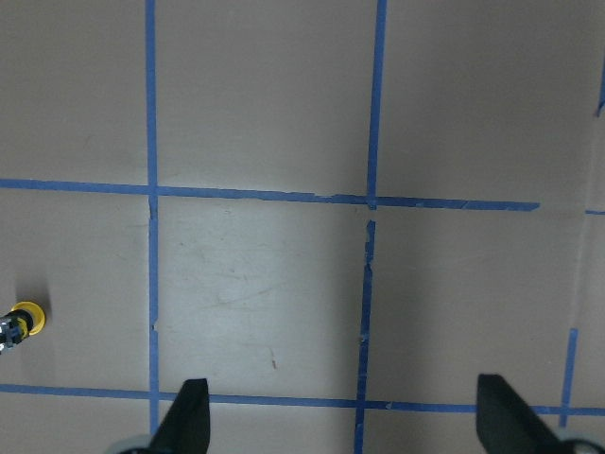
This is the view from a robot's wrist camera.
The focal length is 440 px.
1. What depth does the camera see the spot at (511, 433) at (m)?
It's about 0.119m away.
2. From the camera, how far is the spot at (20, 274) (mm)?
Estimated at 495mm.
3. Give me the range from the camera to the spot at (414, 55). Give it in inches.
It's about 18.3in away.
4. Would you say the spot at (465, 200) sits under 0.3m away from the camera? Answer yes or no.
no
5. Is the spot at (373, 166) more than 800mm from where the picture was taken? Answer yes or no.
no
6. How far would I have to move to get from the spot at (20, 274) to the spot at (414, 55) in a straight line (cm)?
roughly 49.9cm
